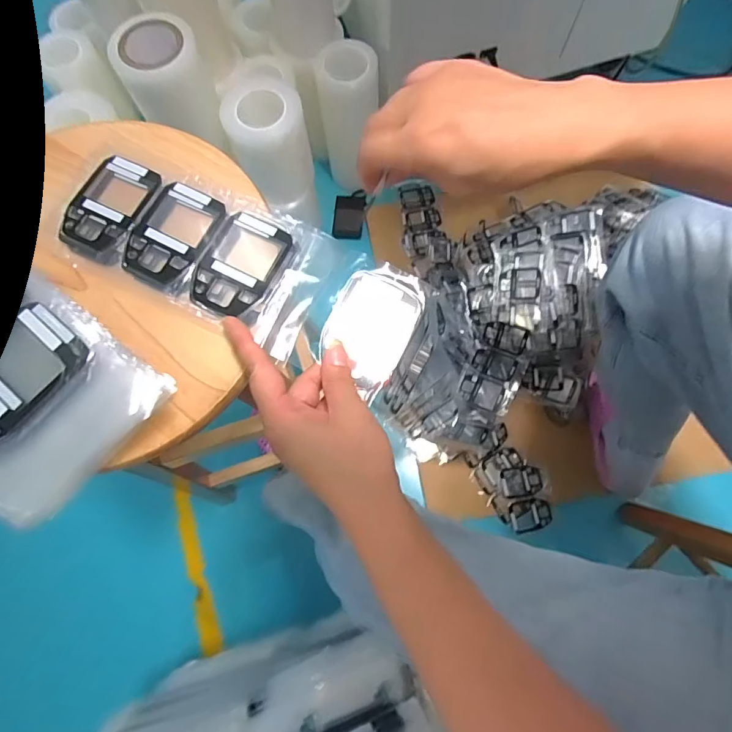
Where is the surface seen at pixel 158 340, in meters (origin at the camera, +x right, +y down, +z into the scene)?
(-0.150, -0.018, 0.314)

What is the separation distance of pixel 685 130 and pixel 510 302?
0.555 m

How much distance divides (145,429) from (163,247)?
136 mm

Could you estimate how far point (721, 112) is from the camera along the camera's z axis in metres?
0.253

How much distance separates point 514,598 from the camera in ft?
1.139

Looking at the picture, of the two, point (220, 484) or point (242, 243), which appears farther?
point (220, 484)

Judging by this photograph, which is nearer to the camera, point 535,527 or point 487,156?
point 487,156

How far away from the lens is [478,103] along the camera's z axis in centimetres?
25.1

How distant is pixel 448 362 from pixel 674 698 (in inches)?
23.15

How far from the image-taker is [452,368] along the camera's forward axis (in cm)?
82.7

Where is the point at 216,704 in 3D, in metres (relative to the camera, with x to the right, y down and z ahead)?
(-0.158, 0.356, 0.458)

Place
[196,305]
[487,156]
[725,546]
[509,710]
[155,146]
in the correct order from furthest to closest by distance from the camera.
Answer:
[725,546] > [155,146] > [196,305] > [487,156] > [509,710]

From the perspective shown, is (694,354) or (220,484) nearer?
(694,354)

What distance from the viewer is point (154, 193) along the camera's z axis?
13.66 inches

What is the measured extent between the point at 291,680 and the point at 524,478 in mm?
569

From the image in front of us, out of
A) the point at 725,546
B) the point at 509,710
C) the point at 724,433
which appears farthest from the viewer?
the point at 725,546

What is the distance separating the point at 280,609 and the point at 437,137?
748mm

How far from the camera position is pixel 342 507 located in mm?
247

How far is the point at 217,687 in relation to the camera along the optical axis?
0.494 m

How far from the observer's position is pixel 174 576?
1281 mm

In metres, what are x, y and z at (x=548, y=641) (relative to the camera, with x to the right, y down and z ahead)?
(0.137, 0.207, 0.327)

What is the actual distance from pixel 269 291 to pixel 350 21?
936 mm

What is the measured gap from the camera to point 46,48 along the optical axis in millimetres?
877
